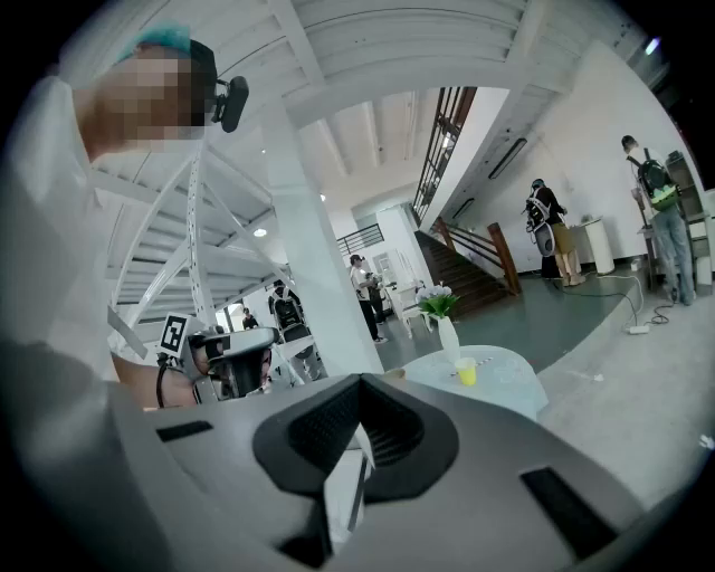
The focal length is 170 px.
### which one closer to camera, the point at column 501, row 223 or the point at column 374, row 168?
point at column 501, row 223

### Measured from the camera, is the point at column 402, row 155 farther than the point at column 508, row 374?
Yes.

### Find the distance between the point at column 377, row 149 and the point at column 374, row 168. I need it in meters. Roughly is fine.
1.3

